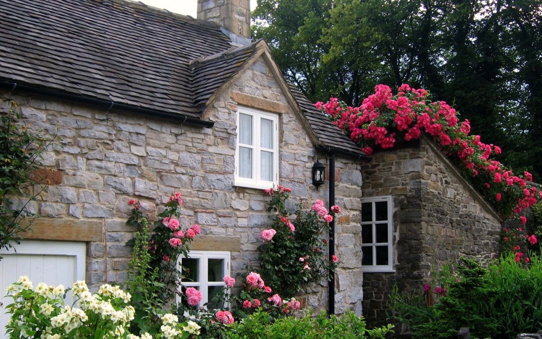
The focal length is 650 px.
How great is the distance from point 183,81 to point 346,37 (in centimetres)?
1428

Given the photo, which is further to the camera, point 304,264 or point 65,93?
point 304,264

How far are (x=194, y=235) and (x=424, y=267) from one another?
5.03 meters

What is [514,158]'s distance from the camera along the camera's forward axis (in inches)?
806

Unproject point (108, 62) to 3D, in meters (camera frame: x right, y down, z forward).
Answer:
(-2.48, -1.64, 9.88)

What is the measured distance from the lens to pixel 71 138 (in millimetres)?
8227

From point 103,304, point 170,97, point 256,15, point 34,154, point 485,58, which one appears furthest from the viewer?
point 256,15

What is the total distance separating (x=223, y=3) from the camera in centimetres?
1448

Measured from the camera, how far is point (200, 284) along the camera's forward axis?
931 cm

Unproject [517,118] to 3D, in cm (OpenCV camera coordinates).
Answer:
(832, -172, 2181)

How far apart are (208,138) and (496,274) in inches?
188

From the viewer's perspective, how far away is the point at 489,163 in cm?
1398

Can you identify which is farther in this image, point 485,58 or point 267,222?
point 485,58

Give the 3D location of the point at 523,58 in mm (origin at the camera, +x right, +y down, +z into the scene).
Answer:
(8834, -3884, 22578)

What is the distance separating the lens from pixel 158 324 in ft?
25.1

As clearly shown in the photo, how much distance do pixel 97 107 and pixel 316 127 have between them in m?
4.49

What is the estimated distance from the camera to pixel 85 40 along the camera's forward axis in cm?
1019

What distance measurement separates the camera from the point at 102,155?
8.48 metres

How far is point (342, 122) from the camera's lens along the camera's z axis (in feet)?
44.2

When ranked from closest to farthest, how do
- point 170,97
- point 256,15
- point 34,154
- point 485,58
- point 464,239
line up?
point 34,154
point 170,97
point 464,239
point 485,58
point 256,15

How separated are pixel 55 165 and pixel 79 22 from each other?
12.3 ft

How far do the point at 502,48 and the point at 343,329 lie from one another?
62.9 feet

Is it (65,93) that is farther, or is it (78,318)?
(65,93)
